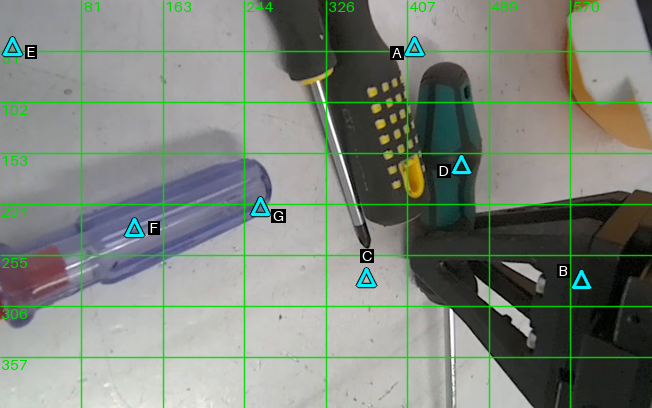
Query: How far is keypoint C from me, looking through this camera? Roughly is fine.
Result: 0.23 m
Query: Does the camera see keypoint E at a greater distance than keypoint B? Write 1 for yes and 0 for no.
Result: 0
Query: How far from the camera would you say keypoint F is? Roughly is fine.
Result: 0.14 m
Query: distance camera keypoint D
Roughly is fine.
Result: 0.21 m
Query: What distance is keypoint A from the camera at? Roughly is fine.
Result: 0.23 m
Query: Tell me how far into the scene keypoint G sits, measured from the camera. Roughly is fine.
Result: 0.17 m
